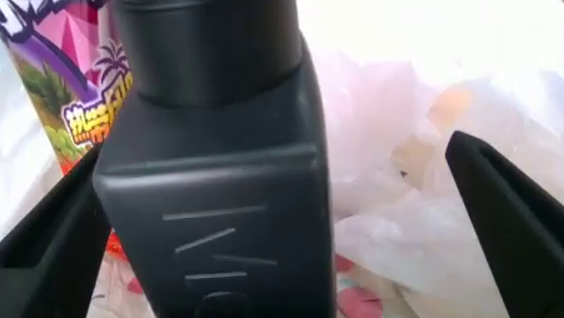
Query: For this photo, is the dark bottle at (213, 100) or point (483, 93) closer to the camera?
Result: dark bottle at (213, 100)
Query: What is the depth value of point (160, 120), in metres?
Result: 0.063
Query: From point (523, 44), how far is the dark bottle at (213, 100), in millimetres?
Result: 113
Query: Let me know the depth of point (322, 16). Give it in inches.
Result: 7.0
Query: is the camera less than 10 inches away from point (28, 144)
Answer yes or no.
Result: Yes
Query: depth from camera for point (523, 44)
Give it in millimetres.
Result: 131
